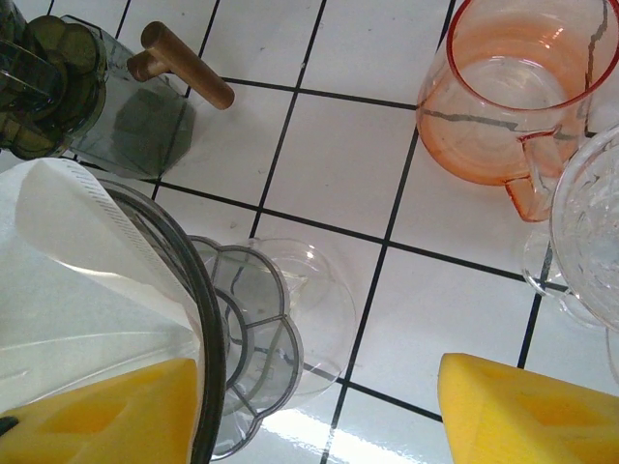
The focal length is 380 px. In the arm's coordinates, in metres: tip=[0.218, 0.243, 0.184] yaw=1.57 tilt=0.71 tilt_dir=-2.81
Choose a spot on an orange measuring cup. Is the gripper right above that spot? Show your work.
Orange measuring cup: at (513, 87)
Where the gripper would land: (387, 335)
Gap right in the image ≈ 0.095 m
Gap up in the image ≈ 0.164 m
Image right, in the arm's axes = (cos(yaw), sin(yaw)) = (cos(1.57), sin(1.57)) = (0.001, 1.000)
Image up, in the arm's axes = (-sin(yaw), cos(yaw)) = (-1.000, 0.001)
Move = gap right × image right + gap up × image up = 0.095 × (0.001, 1.000) + 0.164 × (-1.000, 0.001) = (-0.164, 0.095) m
Target = tip + move = (0.218, 0.243) + (-0.164, 0.095) = (0.054, 0.338) m
Distance to move = √((-0.164)² + 0.095²) = 0.190 m
Lined up (within 0.02 m)? 0.190 ≥ 0.02, so no
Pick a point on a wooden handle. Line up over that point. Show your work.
Wooden handle: at (184, 63)
Where the gripper would land: (387, 335)
Gap right in the image ≈ -0.113 m
Gap up in the image ≈ 0.178 m
Image right, in the arm's axes = (cos(yaw), sin(yaw)) = (cos(1.57), sin(1.57)) = (0.001, 1.000)
Image up, in the arm's axes = (-sin(yaw), cos(yaw)) = (-1.000, 0.001)
Move = gap right × image right + gap up × image up = -0.113 × (0.001, 1.000) + 0.178 × (-1.000, 0.001) = (-0.178, -0.113) m
Target = tip + move = (0.218, 0.243) + (-0.178, -0.113) = (0.040, 0.130) m
Distance to move = √((-0.178)² + (-0.113)²) = 0.211 m
Lined up already (within 0.02 m)? 0.211 ≥ 0.02, so no
